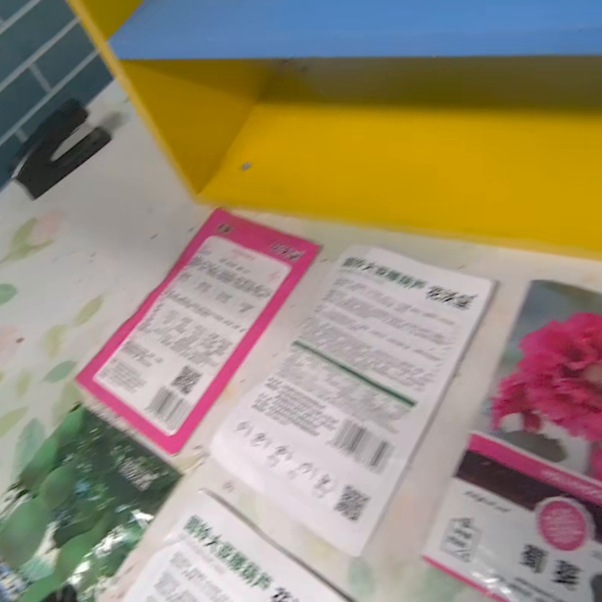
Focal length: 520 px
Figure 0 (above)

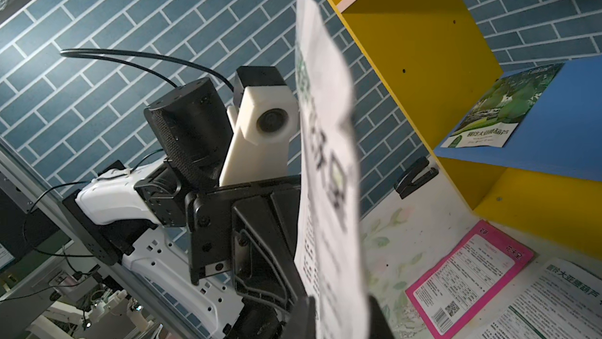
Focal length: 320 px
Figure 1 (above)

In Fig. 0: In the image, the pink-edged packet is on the left.
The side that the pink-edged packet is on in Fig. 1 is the right.
